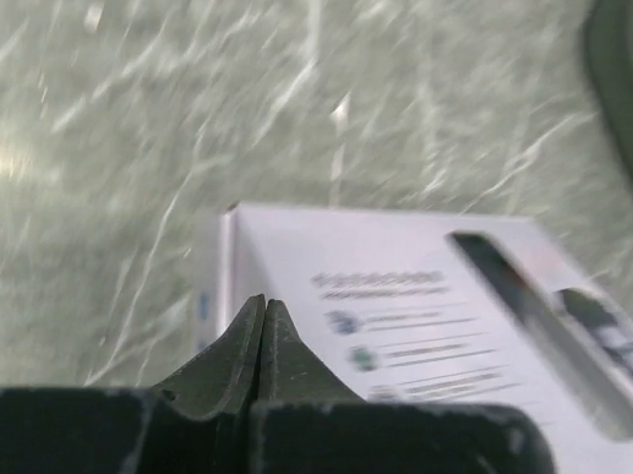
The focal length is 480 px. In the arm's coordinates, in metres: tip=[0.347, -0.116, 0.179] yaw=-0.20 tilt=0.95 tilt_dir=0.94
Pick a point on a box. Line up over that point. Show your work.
Box: pixel (420, 306)
Going straight down, the gripper lands at: (140, 266)
Error right in the picture ≈ 0.117 m
Error up in the picture ≈ -0.016 m
Picture right, in the arm's axes = (cos(yaw), sin(yaw)) = (cos(-0.20), sin(-0.20)) = (0.980, -0.199)
Picture up, in the arm's axes = (-sin(yaw), cos(yaw)) = (0.199, 0.980)
Move = error right * picture right + error up * picture up = 0.117 * (0.980, -0.199) + (-0.016) * (0.199, 0.980) = (0.111, -0.039) m
New position = tip + move = (0.347, -0.116) + (0.111, -0.039) = (0.458, -0.155) m
Length of the move = sqrt(0.111^2 + (-0.039)^2) = 0.118 m
Lined up already (within 0.02 m)? 0.118 >= 0.02, so no
